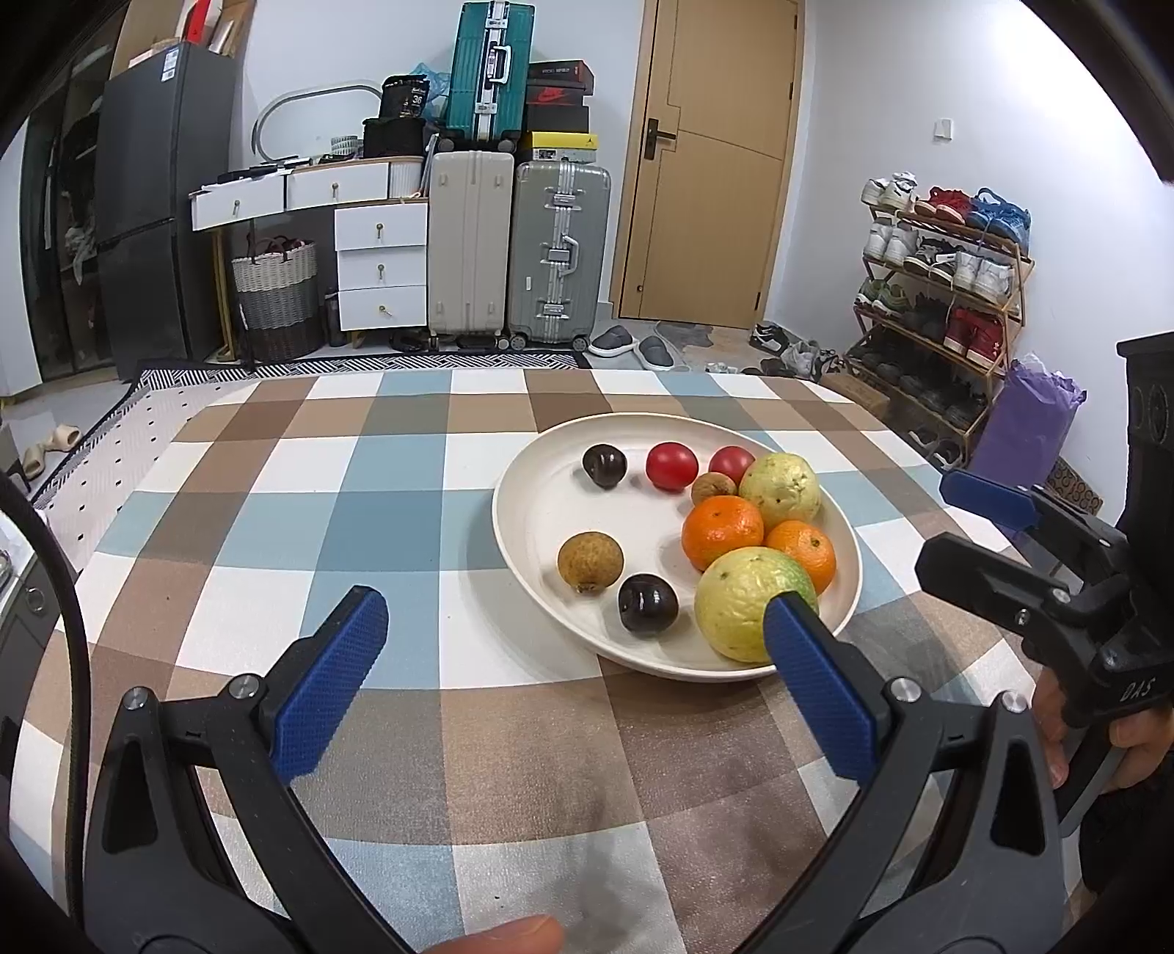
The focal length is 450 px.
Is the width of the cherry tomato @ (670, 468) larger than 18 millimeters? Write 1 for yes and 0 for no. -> 1
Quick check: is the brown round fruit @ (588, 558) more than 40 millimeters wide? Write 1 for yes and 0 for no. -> 0
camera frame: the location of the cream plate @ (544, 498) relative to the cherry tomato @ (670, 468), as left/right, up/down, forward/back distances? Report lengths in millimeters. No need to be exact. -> 73 left, 16 down, 12 back
